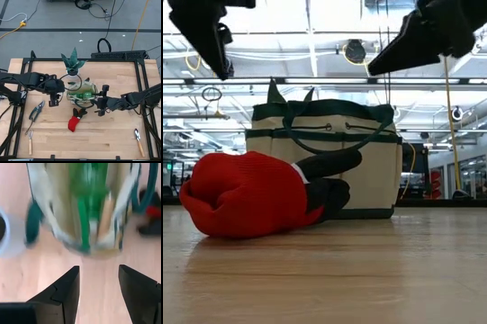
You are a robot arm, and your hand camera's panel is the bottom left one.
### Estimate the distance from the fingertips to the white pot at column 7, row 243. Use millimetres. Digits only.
210

